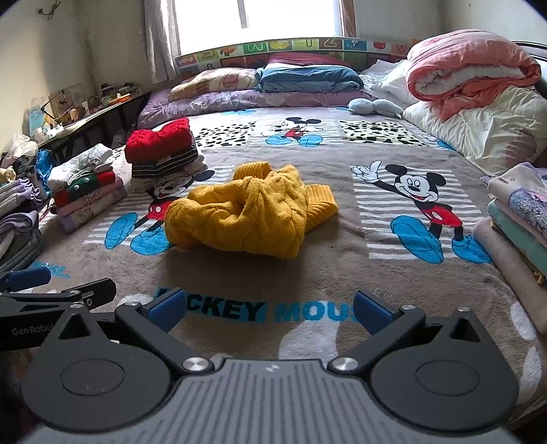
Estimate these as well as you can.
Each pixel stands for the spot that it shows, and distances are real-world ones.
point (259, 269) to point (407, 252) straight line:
9 in.
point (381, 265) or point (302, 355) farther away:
Point (381, 265).
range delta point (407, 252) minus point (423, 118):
-17 in.
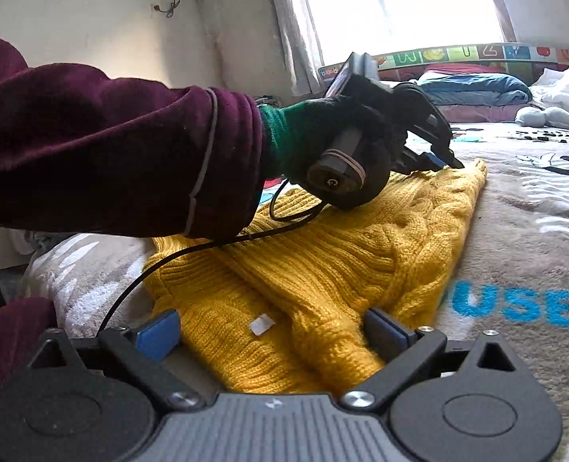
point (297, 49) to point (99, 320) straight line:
79 in.
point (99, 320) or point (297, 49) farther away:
Point (297, 49).
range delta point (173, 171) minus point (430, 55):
-45 in.
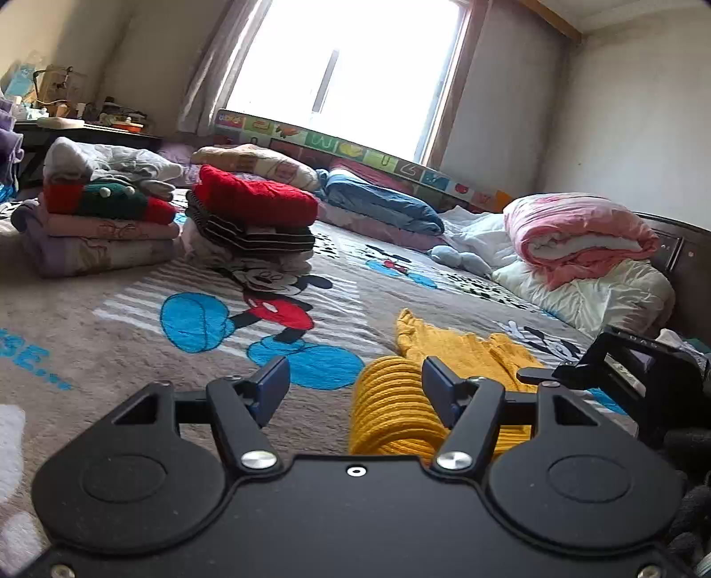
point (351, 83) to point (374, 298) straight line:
66 in.
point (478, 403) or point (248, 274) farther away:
Point (248, 274).
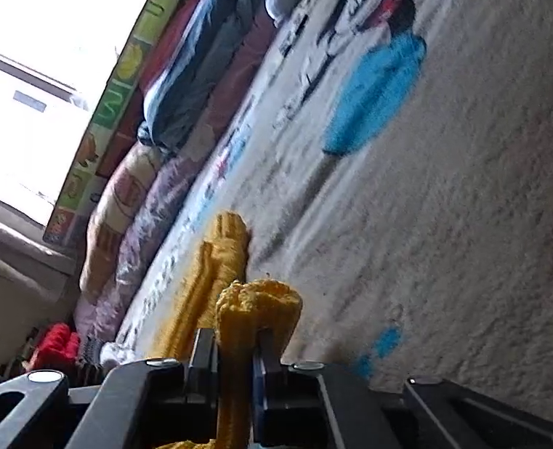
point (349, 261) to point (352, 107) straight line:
4 in.
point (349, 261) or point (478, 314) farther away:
Point (349, 261).
